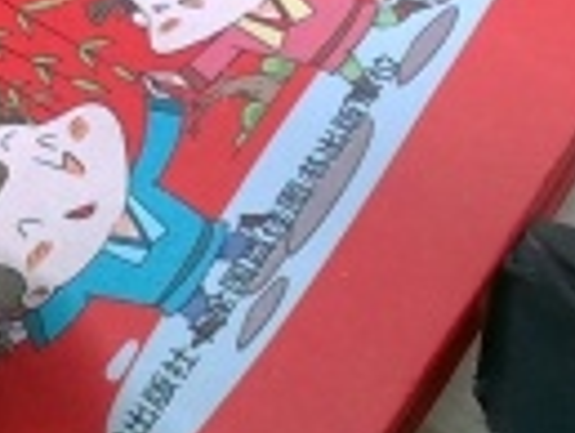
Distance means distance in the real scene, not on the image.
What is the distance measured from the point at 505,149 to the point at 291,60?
2.3 centimetres

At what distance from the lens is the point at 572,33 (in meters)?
0.098

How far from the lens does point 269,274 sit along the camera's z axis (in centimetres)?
9.2

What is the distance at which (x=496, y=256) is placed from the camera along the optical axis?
0.090m

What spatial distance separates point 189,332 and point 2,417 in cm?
2.0

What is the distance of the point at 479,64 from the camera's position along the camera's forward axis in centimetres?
9.8

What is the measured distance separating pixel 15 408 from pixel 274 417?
2.5 centimetres

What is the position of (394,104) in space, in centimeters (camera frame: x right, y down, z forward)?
(1.0, -1.1, 9.7)

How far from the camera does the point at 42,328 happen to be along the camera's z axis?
94mm

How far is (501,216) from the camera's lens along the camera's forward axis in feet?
0.299

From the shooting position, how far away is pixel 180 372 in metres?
0.090

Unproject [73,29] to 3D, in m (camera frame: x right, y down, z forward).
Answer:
(-0.025, -0.022, 0.111)

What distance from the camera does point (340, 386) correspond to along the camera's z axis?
8.7 centimetres

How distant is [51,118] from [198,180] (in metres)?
0.020

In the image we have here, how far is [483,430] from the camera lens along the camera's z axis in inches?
4.89

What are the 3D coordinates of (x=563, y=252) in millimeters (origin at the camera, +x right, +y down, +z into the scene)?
(23, 3, 87)
